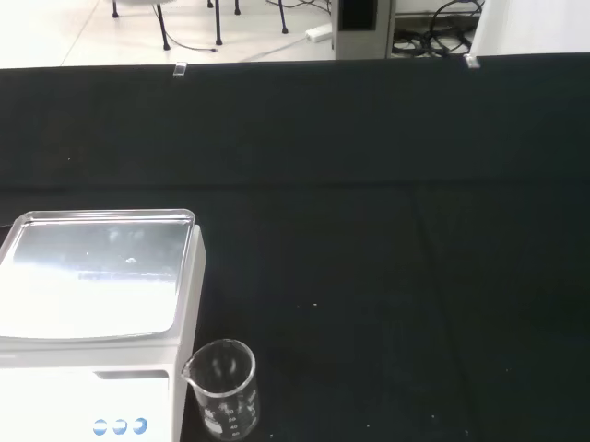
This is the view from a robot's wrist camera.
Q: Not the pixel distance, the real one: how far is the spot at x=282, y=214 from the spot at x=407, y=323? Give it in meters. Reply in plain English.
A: The distance of the spot at x=282, y=214 from the spot at x=407, y=323 is about 0.210 meters.
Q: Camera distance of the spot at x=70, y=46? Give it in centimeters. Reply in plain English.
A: Along the camera's viewing axis, the spot at x=70, y=46 is 250.7 centimeters out.
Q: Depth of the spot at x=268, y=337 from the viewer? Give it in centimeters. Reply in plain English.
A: The spot at x=268, y=337 is at a depth of 55.6 centimeters.
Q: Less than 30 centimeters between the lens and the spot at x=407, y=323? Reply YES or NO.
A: NO
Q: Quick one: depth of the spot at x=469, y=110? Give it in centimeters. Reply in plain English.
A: The camera is separated from the spot at x=469, y=110 by 85.1 centimeters.
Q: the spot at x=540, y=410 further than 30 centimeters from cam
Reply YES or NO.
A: YES
